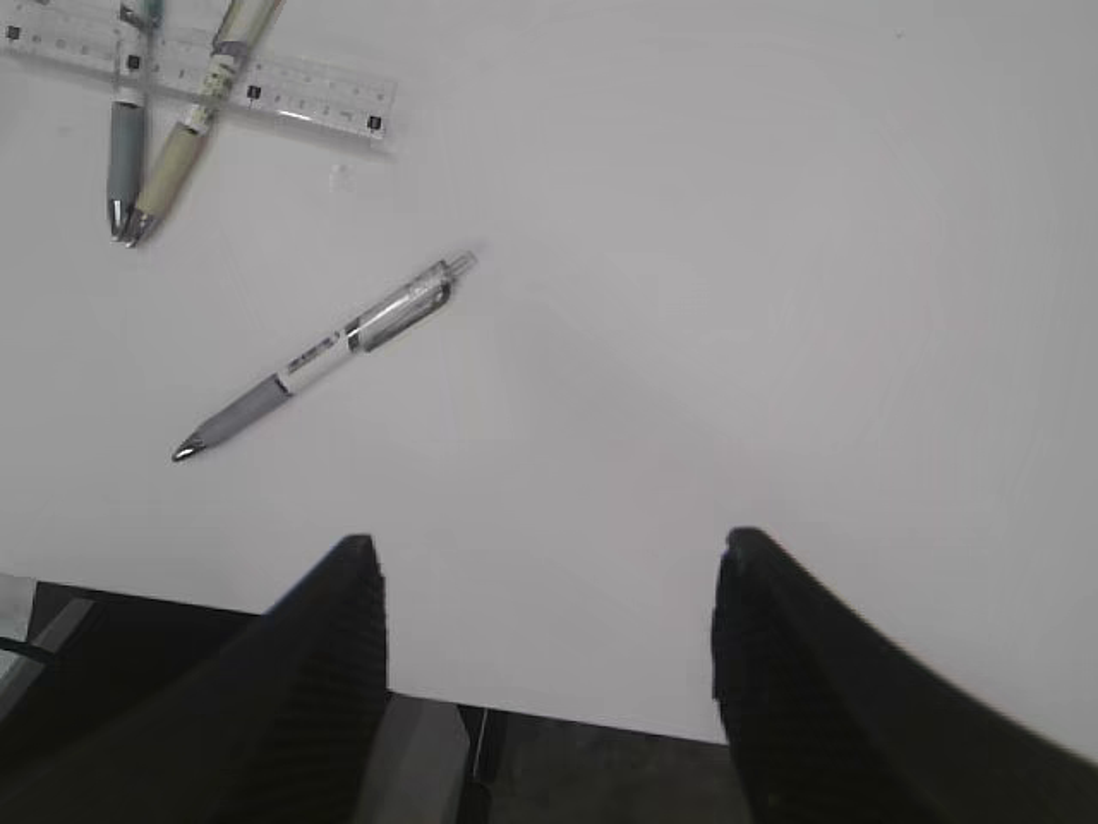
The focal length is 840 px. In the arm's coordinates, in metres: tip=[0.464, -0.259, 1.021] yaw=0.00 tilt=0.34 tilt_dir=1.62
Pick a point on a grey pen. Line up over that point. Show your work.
Grey pen: pixel (424, 296)
Going straight down, the gripper lands at: (543, 391)
Error right in the picture ~ -0.049 m
Error up in the picture ~ 0.040 m
Picture right, in the arm's axes = (cos(yaw), sin(yaw)) = (cos(0.00), sin(0.00)) = (1.000, 0.000)
Picture up, in the arm's axes = (-sin(yaw), cos(yaw)) = (0.000, 1.000)
Move = error right * picture right + error up * picture up = -0.049 * (1.000, 0.000) + 0.040 * (0.000, 1.000) = (-0.049, 0.040) m
Target = tip + move = (0.464, -0.259) + (-0.049, 0.040) = (0.415, -0.219) m
Length of the move = sqrt((-0.049)**2 + 0.040**2) = 0.063 m
Lined up before the move (within 0.02 m)? 0.063 >= 0.02, so no
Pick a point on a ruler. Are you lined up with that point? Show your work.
Ruler: pixel (66, 35)
Going straight down, the gripper lands at: (543, 391)
Error right in the picture ~ -0.193 m
Error up in the picture ~ 0.145 m
Picture right, in the arm's axes = (cos(yaw), sin(yaw)) = (cos(0.00), sin(0.00)) = (1.000, 0.000)
Picture up, in the arm's axes = (-sin(yaw), cos(yaw)) = (0.000, 1.000)
Move = error right * picture right + error up * picture up = -0.193 * (1.000, 0.000) + 0.145 * (0.000, 1.000) = (-0.193, 0.145) m
Target = tip + move = (0.464, -0.259) + (-0.193, 0.145) = (0.271, -0.114) m
Length of the move = sqrt((-0.193)**2 + 0.145**2) = 0.241 m
Lined up (within 0.02 m)? 0.241 >= 0.02, so no
